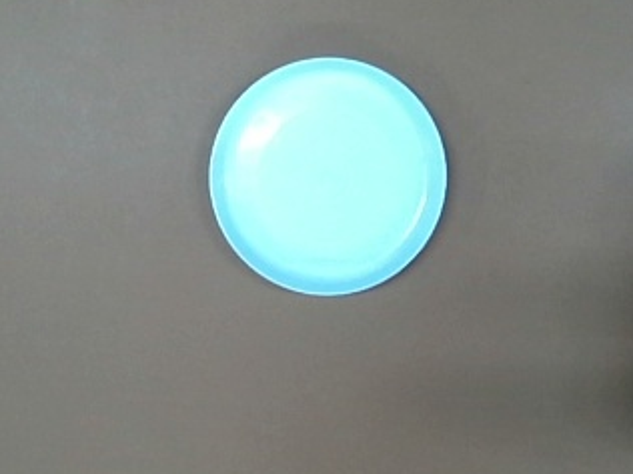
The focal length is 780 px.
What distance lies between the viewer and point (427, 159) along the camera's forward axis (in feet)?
2.01

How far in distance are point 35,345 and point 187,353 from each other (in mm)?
130

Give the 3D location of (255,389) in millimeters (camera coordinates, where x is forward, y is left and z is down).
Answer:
(643, 51, 127)

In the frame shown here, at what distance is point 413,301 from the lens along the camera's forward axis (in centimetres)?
63.3

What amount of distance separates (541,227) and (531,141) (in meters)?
0.07

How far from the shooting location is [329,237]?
2.054 ft

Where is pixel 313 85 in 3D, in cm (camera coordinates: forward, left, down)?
(61.3, 0.3, -11.9)

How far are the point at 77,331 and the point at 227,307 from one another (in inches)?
5.07

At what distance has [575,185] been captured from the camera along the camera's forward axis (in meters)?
0.62

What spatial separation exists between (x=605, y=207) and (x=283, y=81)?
275 mm

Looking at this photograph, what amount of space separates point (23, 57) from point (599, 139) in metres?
0.47

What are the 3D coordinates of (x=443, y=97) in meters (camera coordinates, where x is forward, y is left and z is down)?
(0.620, -0.100, -0.111)

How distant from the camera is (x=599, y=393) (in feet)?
2.08

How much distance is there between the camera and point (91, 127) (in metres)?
0.63

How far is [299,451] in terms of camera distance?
64.6 cm

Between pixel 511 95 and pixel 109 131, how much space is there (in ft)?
1.06

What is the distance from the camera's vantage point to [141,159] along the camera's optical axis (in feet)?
2.08

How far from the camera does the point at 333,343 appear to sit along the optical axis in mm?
638
